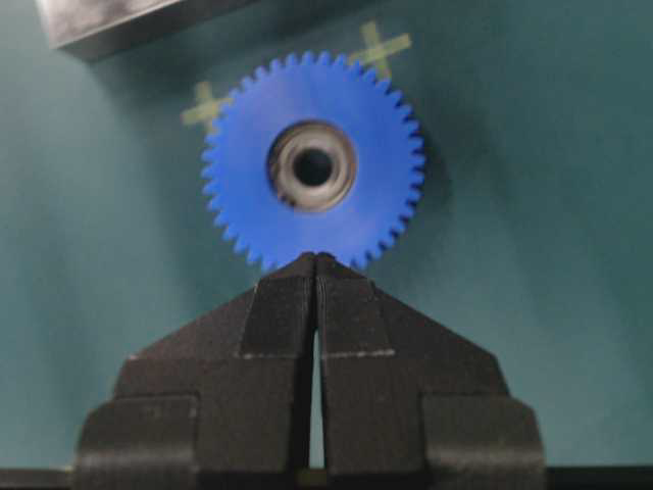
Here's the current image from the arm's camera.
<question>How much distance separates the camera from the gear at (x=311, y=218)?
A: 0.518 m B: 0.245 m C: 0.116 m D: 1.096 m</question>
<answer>B</answer>
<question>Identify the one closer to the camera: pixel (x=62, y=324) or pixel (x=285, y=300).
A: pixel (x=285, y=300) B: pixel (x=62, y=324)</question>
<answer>A</answer>
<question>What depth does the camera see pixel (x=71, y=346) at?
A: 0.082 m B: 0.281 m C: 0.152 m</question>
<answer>B</answer>
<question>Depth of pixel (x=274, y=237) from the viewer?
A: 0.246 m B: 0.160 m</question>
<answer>A</answer>
